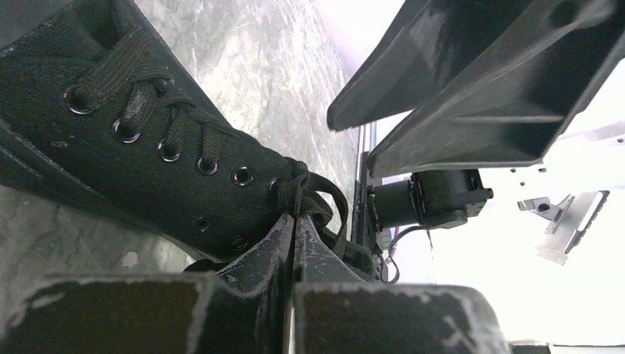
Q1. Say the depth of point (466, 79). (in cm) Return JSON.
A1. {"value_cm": 11.5}

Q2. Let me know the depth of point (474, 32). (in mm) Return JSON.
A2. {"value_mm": 156}

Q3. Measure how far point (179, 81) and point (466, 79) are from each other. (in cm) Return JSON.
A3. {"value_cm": 12.0}

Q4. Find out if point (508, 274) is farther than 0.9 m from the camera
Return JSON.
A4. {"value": true}

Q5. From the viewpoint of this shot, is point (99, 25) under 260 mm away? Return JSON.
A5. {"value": true}

